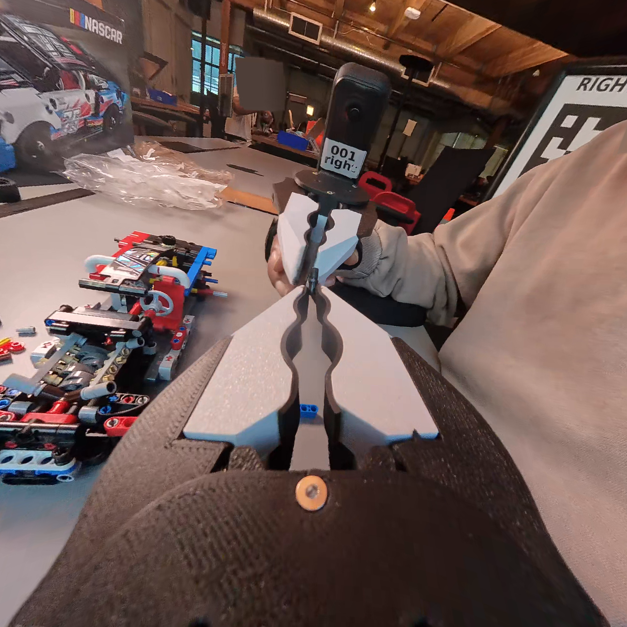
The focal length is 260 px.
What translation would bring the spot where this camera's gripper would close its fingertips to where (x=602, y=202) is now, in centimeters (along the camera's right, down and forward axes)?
(25.4, -8.3, 7.8)

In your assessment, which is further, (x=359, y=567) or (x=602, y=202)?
(x=602, y=202)

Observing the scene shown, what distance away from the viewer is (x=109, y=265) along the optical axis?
7.66 inches

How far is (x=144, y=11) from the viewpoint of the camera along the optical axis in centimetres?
423.6

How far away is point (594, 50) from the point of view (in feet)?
9.89

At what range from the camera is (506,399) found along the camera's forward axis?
228 mm

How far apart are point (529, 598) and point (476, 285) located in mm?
398

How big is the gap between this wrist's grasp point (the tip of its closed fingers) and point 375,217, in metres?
0.12

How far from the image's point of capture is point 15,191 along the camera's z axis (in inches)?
14.47

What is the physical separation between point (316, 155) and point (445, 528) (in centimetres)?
292.0

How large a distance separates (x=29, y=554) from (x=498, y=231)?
48.0 cm

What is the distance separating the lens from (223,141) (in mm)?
1448

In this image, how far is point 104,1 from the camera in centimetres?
298.3

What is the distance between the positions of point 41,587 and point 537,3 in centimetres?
501.3

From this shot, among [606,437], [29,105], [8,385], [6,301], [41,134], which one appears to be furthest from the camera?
[41,134]

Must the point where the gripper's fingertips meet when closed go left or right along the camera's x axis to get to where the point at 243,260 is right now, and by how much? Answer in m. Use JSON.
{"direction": "left", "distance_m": 0.110}

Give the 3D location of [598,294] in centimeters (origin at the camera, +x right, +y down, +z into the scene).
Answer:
(22.0, -1.5, 20.3)

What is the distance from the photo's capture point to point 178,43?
4.64 meters

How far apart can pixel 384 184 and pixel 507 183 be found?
34.51 inches

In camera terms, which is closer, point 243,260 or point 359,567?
point 359,567

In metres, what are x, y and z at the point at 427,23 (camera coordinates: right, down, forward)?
(1.939, -4.911, 4.457)

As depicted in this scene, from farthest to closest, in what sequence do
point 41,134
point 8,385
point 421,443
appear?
point 41,134, point 8,385, point 421,443

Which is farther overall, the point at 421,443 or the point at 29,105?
the point at 29,105

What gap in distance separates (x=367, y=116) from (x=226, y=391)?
0.24 m

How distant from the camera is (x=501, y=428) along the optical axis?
222 millimetres

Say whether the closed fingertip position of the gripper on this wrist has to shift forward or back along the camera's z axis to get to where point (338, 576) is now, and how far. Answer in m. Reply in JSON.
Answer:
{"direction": "back", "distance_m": 0.112}

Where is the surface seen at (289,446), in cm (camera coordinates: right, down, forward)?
(-1.7, 9.6, 19.0)
